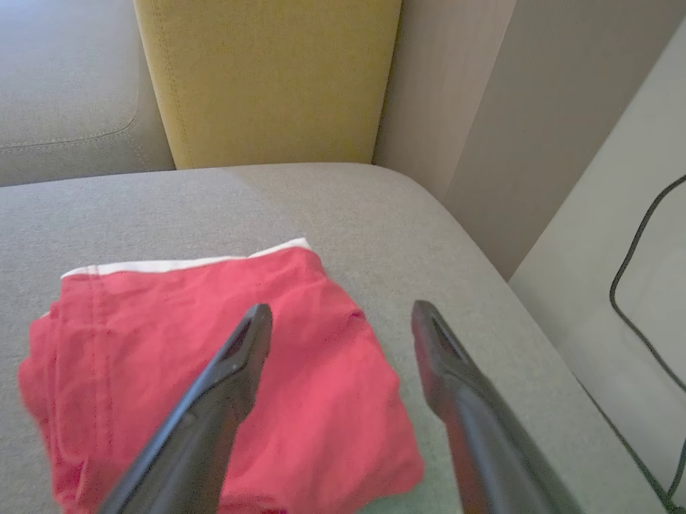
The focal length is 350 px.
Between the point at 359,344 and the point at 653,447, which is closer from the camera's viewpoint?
the point at 359,344

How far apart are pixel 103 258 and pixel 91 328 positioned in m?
0.13

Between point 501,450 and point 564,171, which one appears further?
point 564,171

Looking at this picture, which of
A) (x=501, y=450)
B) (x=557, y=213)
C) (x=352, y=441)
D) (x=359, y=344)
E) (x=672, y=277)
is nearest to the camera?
(x=501, y=450)

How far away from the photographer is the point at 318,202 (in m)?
0.36

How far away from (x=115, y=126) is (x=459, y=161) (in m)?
0.48

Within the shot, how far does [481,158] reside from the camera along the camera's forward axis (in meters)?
0.45

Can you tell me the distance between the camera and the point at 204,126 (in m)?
0.47

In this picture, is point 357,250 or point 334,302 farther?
point 357,250

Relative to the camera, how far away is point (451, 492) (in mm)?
179

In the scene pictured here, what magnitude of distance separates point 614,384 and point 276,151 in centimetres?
60.0

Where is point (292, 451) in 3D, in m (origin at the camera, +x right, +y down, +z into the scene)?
(-0.022, 0.085, 0.147)

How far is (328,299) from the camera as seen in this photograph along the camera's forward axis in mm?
211

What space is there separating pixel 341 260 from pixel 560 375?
7.31 inches

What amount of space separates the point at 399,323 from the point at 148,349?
165mm

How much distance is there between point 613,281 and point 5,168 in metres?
0.83

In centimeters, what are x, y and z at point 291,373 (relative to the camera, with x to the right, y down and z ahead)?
(-2.7, 6.0, 17.5)

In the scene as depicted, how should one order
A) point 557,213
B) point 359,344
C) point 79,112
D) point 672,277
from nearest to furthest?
point 359,344, point 672,277, point 79,112, point 557,213

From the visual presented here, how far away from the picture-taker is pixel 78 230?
28.2 centimetres

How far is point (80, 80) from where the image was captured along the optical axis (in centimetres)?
54.8

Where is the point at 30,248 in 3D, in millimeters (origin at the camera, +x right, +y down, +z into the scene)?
(-240, -7, 260)

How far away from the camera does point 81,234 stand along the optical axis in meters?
0.28

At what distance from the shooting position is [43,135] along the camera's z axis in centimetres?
45.8
